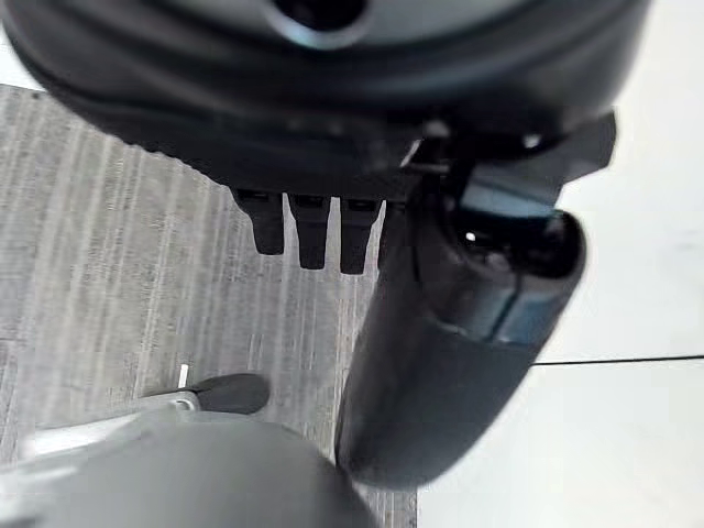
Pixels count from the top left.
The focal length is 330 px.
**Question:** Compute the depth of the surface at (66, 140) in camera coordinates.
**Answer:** Around 0.584 metres

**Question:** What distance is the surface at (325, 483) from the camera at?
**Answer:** Around 0.089 metres

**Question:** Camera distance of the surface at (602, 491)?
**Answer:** Around 0.300 metres

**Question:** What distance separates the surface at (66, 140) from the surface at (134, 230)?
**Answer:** Around 0.200 metres

